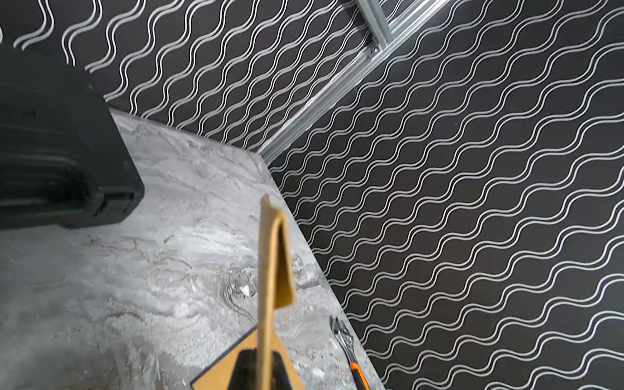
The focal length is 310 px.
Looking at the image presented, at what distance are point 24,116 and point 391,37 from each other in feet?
2.362

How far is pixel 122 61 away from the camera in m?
0.432

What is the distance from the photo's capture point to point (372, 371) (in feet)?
2.164

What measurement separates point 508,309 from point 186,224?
0.597 meters

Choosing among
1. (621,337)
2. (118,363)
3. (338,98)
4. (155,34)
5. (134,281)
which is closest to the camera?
(118,363)

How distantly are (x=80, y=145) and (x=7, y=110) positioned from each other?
6.2cm

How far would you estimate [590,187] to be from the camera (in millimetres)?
603

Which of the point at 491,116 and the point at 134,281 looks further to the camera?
the point at 491,116

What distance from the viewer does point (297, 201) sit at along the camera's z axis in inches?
33.69

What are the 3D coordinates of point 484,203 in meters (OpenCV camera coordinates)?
(0.327, 0.015, 0.667)

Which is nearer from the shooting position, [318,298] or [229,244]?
[229,244]

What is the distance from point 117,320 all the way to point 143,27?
0.374 m

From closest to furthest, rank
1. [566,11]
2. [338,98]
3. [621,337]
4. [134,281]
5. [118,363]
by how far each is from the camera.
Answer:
[118,363] → [134,281] → [621,337] → [566,11] → [338,98]

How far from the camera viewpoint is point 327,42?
2.241ft

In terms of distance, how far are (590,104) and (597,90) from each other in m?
0.024

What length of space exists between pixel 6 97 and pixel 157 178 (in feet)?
0.716

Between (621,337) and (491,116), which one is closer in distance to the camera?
(621,337)

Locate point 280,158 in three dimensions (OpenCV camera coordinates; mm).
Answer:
(-99, -101, 897)

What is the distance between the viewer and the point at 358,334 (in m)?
0.746

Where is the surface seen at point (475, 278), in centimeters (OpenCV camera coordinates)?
(30.9, 15.1, 66.0)

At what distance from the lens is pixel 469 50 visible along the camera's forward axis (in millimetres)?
706

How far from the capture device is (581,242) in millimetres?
601

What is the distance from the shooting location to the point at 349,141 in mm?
805
